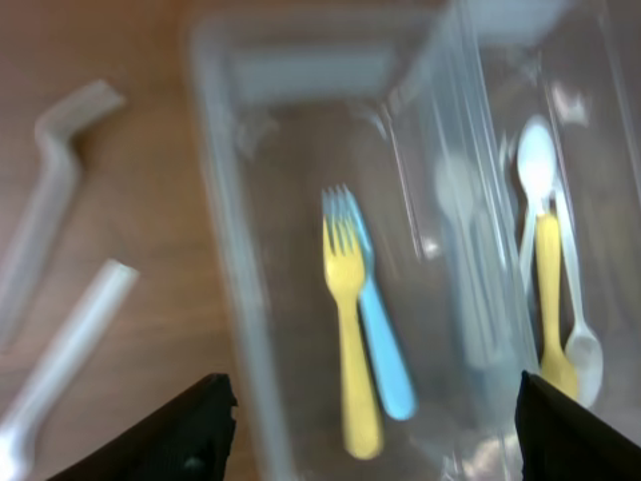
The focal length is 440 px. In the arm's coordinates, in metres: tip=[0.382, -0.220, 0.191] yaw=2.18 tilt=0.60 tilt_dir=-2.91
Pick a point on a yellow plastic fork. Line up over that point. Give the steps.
Yellow plastic fork: at (342, 253)
Where the gripper would land: (301, 318)
Offset right in the picture ≈ 0.024 m
Offset up in the picture ≈ 0.043 m
Picture right, in the arm's axes = (cos(yaw), sin(yaw)) = (cos(2.18), sin(2.18)) = (-0.572, 0.820)
Picture up, in the arm's axes = (-sin(yaw), cos(yaw)) = (-0.820, -0.572)
Move = offset right · picture right + offset up · picture up = 0.024 · (-0.572, 0.820) + 0.043 · (-0.820, -0.572) = (-0.049, -0.005) m
New position = tip + move = (0.382, -0.220) + (-0.049, -0.005) = (0.333, -0.225) m
Length of the move = √((-0.049)² + (-0.005)²) = 0.049 m
Lined up before moving (within 0.02 m)? 0.049 ≥ 0.02, so no
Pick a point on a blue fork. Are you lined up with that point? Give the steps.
Blue fork: at (386, 360)
Where the gripper would land: (301, 318)
Offset right in the picture ≈ 0.057 m
Offset up in the picture ≈ -0.027 m
Picture right, in the arm's axes = (cos(yaw), sin(yaw)) = (cos(2.18), sin(2.18)) = (-0.572, 0.820)
Picture up, in the arm's axes = (-sin(yaw), cos(yaw)) = (-0.820, -0.572)
Move = offset right · picture right + offset up · picture up = 0.057 · (-0.572, 0.820) + (-0.027) · (-0.820, -0.572) = (-0.010, 0.062) m
New position = tip + move = (0.382, -0.220) + (-0.010, 0.062) = (0.372, -0.158) m
Length of the move = √((-0.010)² + 0.062²) = 0.063 m
Lined up (within 0.02 m)? 0.063 ≥ 0.02, so no
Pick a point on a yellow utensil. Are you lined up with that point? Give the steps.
Yellow utensil: at (556, 368)
Where the gripper would land: (301, 318)
Offset right in the picture ≈ 0.188 m
Offset up in the picture ≈ -0.037 m
Picture right, in the arm's axes = (cos(yaw), sin(yaw)) = (cos(2.18), sin(2.18)) = (-0.572, 0.820)
Picture up, in the arm's axes = (-sin(yaw), cos(yaw)) = (-0.820, -0.572)
Move = offset right · picture right + offset up · picture up = 0.188 · (-0.572, 0.820) + (-0.037) · (-0.820, -0.572) = (-0.077, 0.175) m
New position = tip + move = (0.382, -0.220) + (-0.077, 0.175) = (0.305, -0.045) m
Length of the move = √((-0.077)² + 0.175²) = 0.191 m
Lined up (within 0.02 m)? 0.191 ≥ 0.02, so no
